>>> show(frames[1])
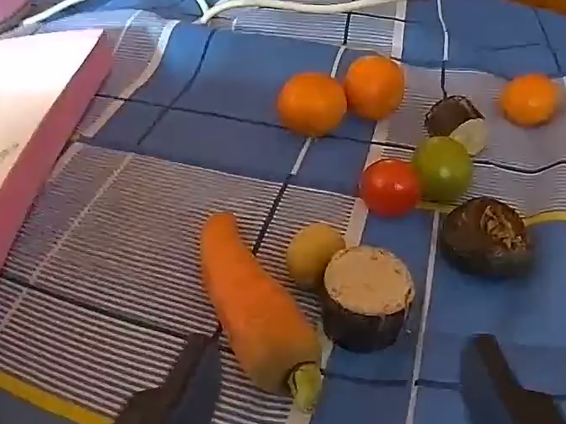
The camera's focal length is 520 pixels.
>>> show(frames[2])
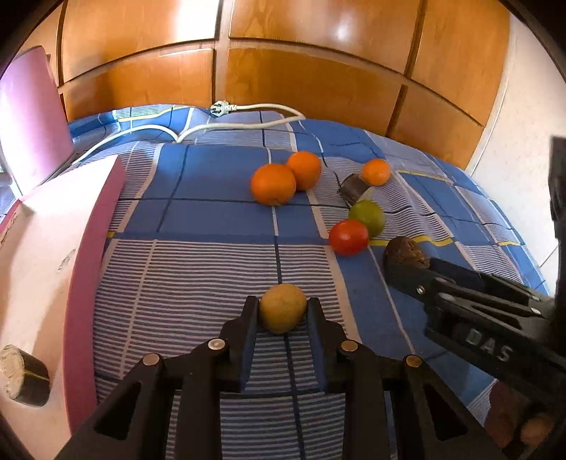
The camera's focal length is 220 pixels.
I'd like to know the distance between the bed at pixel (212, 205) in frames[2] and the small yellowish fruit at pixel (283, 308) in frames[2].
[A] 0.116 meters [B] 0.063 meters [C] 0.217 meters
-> [A]
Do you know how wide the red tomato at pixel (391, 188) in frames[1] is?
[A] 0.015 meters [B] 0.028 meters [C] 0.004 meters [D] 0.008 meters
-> [B]
